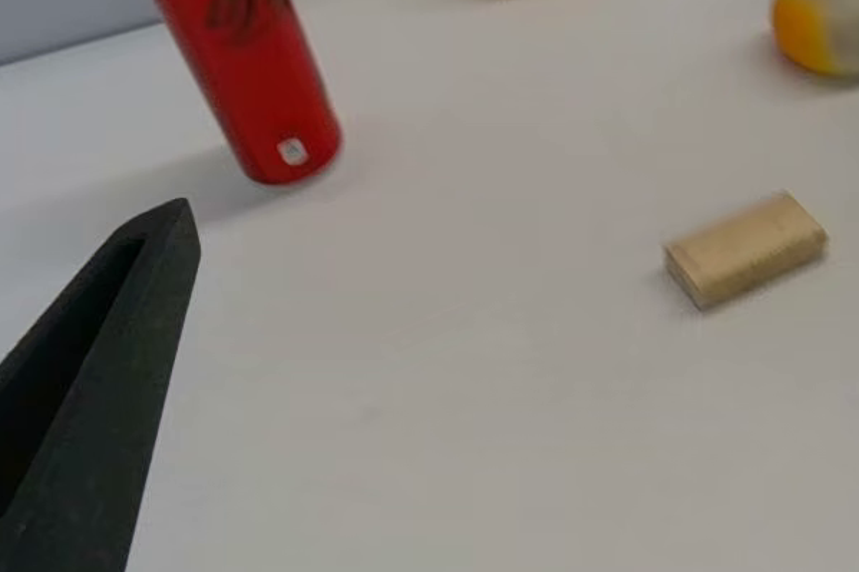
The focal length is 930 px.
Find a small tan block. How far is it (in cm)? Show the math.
Location: (743, 251)
Edges: (677, 280), (815, 220)
Size in the image = sqrt((815 - 677)^2 + (280 - 220)^2) = 150 px
Physical size: about 6.5 cm
Depth = focal length * physical size / size in the image = 930 * 6.5 / 150 = 40.3 cm
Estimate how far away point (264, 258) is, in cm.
45.5
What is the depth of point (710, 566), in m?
0.319
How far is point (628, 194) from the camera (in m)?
0.442
